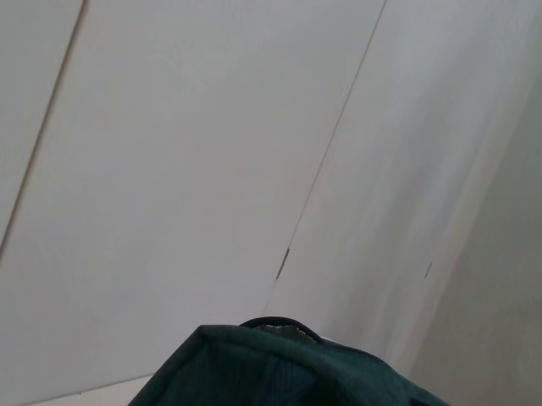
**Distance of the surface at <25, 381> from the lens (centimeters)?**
37.7 cm.

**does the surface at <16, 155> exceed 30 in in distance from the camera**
No.

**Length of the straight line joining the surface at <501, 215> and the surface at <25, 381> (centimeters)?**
131.9 cm.

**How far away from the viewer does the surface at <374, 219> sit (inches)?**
31.7 in.

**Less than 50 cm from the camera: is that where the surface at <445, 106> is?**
No.

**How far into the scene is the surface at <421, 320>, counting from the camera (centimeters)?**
134.1 cm.

